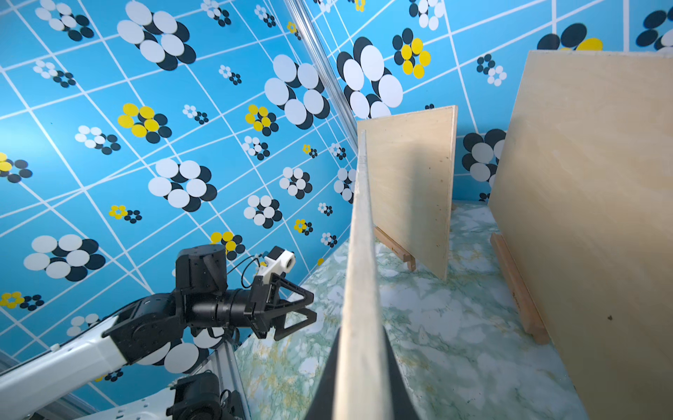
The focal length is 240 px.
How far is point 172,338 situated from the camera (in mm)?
354

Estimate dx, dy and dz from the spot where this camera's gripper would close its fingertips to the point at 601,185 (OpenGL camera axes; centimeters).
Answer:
(25.1, 6.9, -13.9)

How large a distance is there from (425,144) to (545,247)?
8.98 inches

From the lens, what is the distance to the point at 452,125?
0.36 m

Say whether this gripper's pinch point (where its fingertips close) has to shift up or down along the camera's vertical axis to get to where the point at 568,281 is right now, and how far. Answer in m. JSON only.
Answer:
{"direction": "down", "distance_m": 0.031}

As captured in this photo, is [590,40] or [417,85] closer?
[590,40]

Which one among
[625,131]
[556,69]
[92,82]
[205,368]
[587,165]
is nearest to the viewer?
[625,131]

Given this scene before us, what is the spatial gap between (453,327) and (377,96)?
24.28 inches

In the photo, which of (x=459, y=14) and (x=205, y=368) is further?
(x=205, y=368)

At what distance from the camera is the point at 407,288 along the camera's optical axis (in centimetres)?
53.6

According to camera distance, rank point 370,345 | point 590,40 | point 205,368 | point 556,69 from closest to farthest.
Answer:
point 370,345 < point 556,69 < point 590,40 < point 205,368

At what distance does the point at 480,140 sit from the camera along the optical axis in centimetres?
58.5

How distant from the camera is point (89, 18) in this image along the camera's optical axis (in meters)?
0.52

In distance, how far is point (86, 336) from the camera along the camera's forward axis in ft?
1.05

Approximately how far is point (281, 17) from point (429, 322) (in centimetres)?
89.0

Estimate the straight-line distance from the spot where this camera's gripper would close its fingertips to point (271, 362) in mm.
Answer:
567

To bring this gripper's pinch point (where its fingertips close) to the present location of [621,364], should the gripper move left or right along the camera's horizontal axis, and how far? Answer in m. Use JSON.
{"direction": "right", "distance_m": 0.227}

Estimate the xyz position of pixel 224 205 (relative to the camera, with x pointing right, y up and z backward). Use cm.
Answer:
(-36.9, 0.0, -69.1)

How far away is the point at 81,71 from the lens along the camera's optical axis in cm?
52.2

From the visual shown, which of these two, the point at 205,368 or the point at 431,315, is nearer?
the point at 431,315

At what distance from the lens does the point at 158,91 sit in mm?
594

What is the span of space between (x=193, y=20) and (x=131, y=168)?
1.296ft

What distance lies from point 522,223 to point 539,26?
1.052 ft

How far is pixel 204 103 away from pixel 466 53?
0.67 m

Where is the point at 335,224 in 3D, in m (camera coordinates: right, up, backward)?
(-0.053, -0.068, -0.899)

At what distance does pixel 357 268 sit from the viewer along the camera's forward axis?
0.08 meters

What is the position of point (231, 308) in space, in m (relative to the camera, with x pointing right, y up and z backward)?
(-0.189, -0.155, -0.377)
